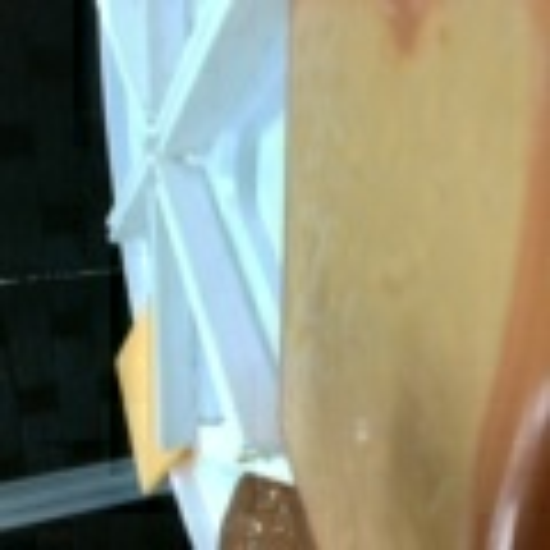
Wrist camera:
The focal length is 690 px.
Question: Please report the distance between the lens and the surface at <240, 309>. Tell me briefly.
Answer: About 0.146m from the camera.

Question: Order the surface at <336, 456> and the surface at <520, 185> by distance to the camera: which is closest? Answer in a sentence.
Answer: That would be the surface at <520, 185>.

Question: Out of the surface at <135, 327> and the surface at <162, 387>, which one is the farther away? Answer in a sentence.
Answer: The surface at <135, 327> is deeper.

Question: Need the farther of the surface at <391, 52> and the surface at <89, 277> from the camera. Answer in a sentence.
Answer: The surface at <89, 277> sits farther back.

